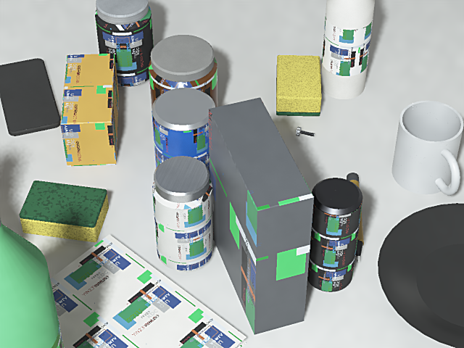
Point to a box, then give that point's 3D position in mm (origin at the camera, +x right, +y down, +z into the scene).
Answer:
(90, 110), at (-171, -76, 1252)

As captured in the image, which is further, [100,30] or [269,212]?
[100,30]

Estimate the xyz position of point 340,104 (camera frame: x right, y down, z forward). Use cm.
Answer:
(14.3, -9.2, 136.9)

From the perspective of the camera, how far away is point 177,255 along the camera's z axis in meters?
1.144

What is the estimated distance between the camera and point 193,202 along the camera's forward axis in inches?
42.98

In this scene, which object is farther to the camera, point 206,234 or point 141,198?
point 141,198

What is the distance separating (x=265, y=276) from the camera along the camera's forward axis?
1043 millimetres

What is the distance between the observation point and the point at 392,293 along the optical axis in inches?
44.16

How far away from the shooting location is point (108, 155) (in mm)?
1277

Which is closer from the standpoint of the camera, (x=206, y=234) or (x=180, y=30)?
(x=206, y=234)

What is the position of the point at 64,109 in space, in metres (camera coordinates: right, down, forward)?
(-0.202, -0.078, 1.254)

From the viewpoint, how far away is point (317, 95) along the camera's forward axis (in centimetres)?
133.2

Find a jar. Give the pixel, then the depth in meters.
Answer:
(183, 213), 1.094 meters

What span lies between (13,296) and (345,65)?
0.637 metres

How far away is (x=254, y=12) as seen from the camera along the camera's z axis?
150.9 cm

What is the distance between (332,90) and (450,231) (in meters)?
0.274

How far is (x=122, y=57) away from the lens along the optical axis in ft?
4.430

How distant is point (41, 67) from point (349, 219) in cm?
54.7

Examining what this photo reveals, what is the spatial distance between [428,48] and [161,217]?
0.534 metres
